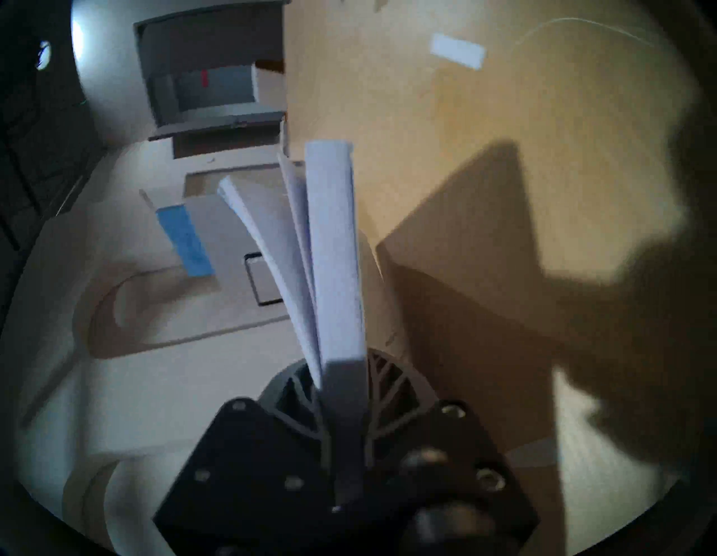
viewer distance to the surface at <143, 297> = 1.751 meters
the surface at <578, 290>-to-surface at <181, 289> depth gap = 1.722 meters
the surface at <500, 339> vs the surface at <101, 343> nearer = the surface at <500, 339>
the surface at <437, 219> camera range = 0.176 meters
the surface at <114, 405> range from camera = 1.109 meters
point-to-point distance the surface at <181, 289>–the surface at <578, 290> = 2.149 meters
